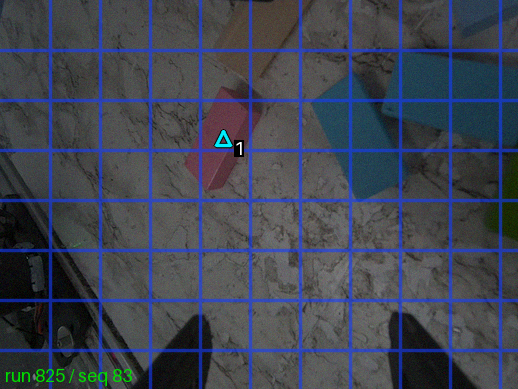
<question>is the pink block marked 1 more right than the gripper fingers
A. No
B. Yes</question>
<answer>A</answer>
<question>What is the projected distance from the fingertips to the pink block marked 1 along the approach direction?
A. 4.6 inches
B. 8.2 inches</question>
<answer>A</answer>
